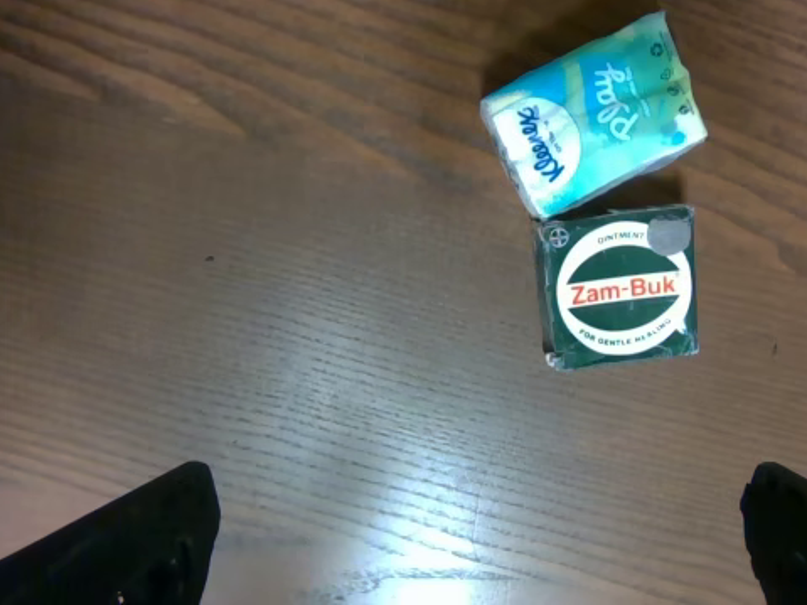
sideways and up-down TCP shift to the teal tissue pack: right 2in, up 2in
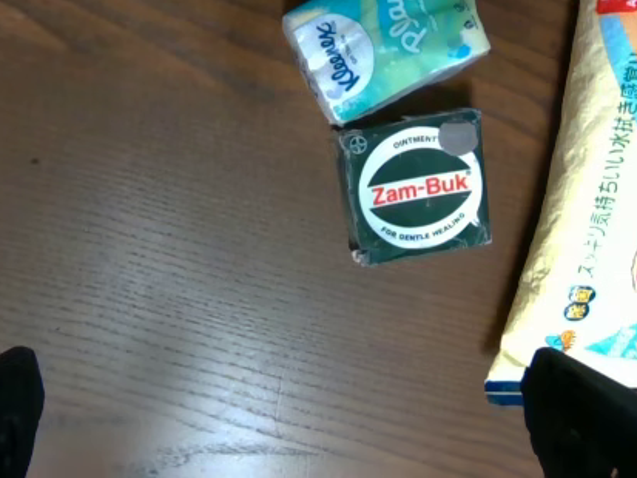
sideways and up-down TCP shift to the teal tissue pack: right 2in, up 2in
